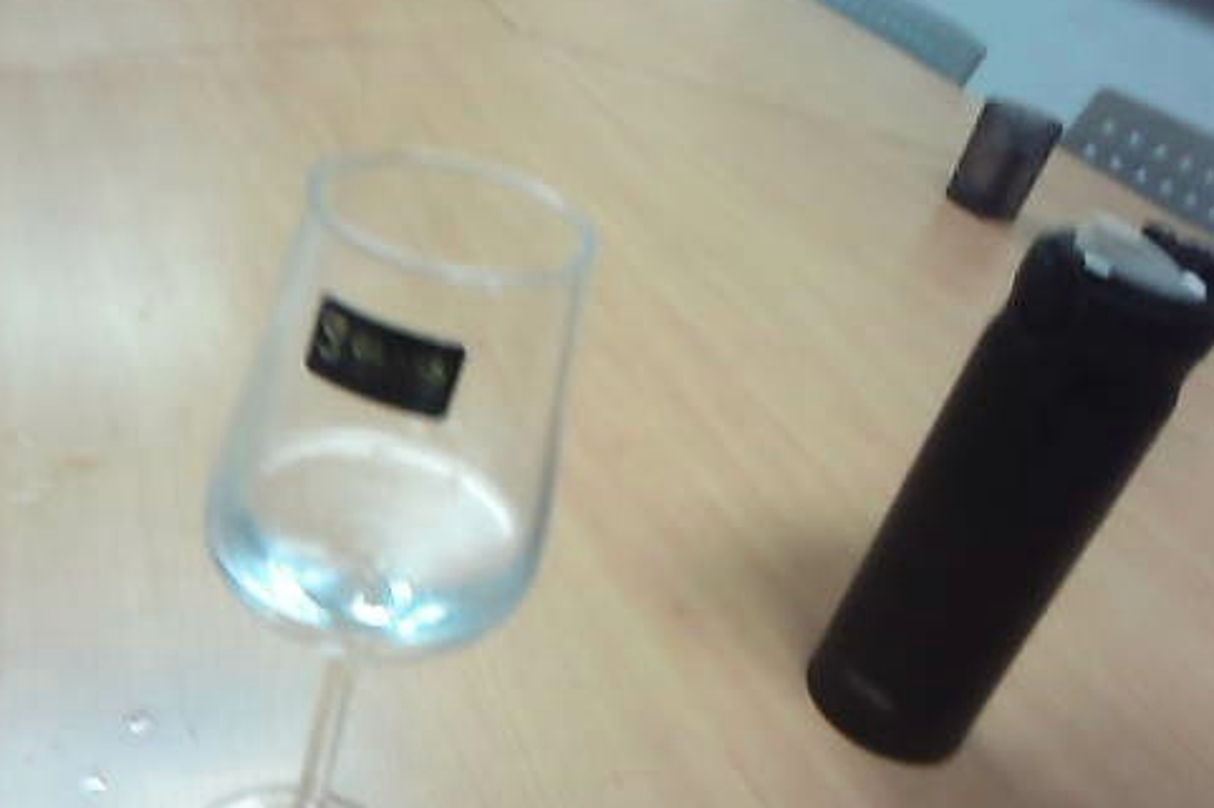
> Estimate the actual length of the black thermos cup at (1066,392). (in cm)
I'd put the black thermos cup at (1066,392) at 20.5 centimetres.
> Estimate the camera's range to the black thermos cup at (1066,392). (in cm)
It's roughly 36.0 centimetres from the lens.
